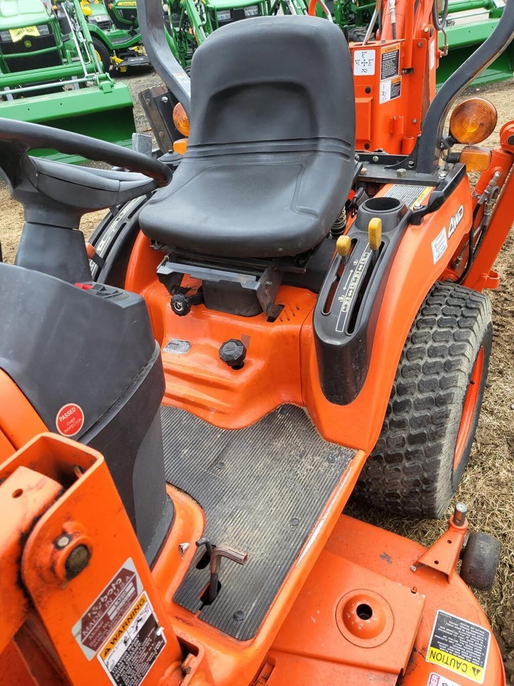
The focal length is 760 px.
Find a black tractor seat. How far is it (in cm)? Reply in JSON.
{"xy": [262, 142], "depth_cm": 174.9}
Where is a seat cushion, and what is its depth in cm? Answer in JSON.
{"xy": [250, 203], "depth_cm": 161.6}
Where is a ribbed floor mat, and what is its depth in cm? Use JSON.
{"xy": [249, 504], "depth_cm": 146.3}
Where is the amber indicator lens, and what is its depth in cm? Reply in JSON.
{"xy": [473, 120], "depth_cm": 172.0}
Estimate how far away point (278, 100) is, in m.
1.70
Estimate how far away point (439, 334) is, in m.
1.60
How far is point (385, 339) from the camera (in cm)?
146.4
